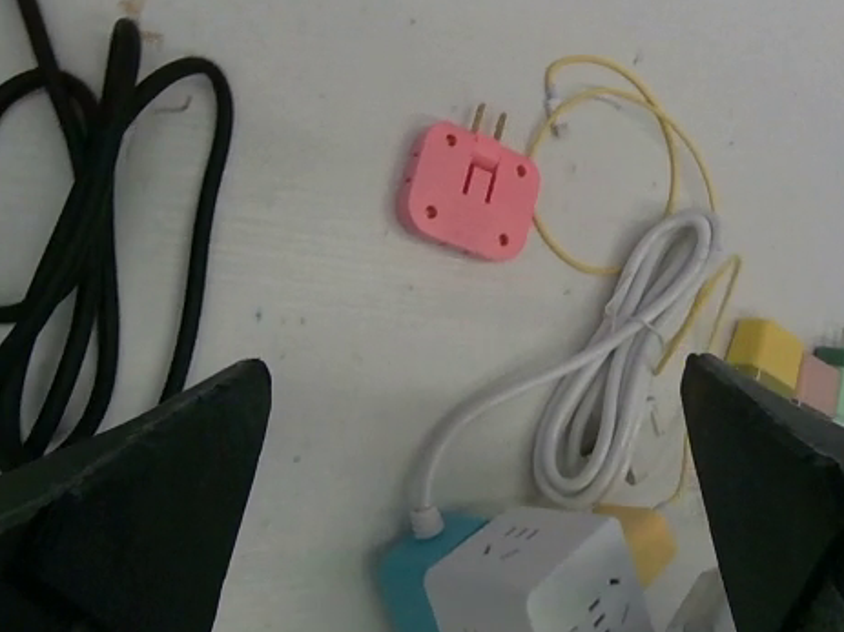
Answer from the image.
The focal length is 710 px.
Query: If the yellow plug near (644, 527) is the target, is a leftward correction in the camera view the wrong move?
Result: yes
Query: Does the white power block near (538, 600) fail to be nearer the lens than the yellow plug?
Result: no
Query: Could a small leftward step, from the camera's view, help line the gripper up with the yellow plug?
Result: no
